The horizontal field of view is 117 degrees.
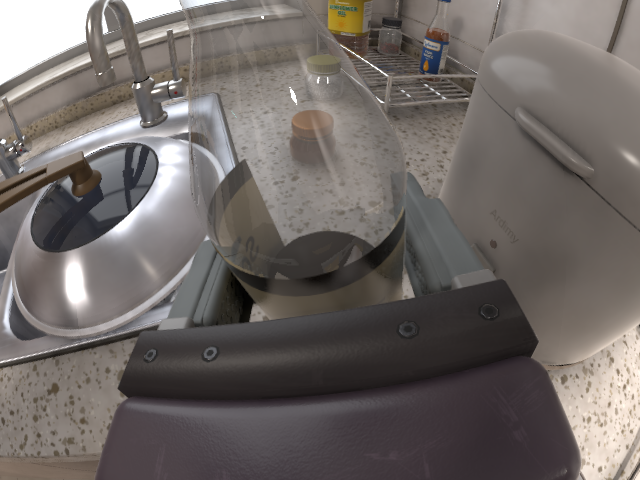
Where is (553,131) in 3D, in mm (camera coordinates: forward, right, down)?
(128, 124, -58)

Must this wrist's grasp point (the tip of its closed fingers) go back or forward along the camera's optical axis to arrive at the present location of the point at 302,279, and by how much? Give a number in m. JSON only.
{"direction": "back", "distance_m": 0.073}

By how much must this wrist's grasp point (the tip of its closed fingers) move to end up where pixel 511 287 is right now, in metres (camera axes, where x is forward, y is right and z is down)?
(0.041, 0.136, 0.048)

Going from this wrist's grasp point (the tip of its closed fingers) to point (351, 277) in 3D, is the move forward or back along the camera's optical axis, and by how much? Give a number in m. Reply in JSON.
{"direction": "back", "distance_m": 0.069}

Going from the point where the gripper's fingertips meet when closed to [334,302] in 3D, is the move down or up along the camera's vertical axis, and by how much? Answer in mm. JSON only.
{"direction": "down", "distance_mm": 32}

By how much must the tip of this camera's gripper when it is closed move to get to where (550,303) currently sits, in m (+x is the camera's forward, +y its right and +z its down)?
(0.014, 0.153, 0.056)

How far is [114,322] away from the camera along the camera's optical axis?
0.239m

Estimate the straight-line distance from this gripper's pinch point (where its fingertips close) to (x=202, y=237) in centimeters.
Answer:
19.0

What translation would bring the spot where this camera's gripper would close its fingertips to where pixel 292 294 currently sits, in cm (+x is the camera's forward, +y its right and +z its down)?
(-6.6, -0.8, 2.9)

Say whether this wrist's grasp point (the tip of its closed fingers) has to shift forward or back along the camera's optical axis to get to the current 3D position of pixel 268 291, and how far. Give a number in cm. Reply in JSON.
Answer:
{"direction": "back", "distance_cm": 6.4}

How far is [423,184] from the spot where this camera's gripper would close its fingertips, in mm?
253

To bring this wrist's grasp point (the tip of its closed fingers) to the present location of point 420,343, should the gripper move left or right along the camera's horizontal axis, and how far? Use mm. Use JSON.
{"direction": "right", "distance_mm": 19}

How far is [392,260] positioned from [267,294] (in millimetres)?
39

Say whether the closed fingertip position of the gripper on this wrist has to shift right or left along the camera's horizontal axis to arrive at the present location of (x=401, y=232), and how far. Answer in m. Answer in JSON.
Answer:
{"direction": "right", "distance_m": 0.023}

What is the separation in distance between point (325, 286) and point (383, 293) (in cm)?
2.8

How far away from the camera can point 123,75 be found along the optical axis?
1.712ft

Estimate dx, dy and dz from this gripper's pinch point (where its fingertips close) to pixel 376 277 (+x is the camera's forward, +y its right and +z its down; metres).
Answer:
(-0.061, 0.016, 0.025)

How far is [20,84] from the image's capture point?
48.8cm

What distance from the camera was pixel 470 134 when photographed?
20.7 centimetres
